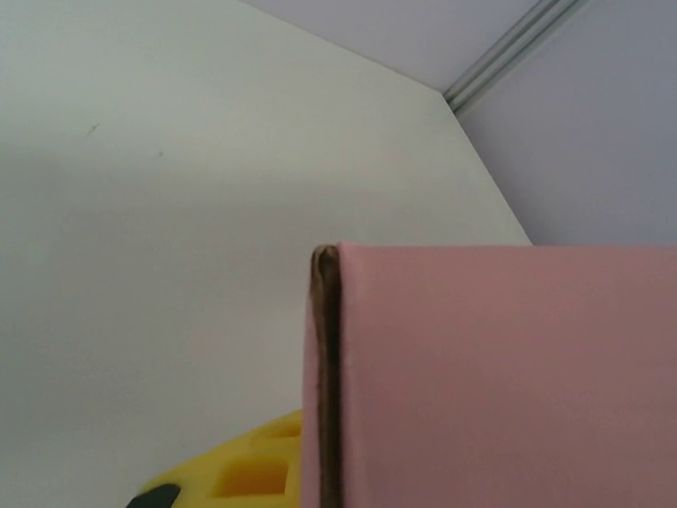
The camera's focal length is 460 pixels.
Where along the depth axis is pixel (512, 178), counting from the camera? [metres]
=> Approx. 0.693 metres.
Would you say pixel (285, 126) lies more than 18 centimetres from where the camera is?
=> Yes.
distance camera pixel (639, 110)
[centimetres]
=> Approx. 57.2 centimetres.
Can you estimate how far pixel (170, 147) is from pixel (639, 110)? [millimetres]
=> Approx. 571 millimetres.
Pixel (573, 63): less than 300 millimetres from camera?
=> No.
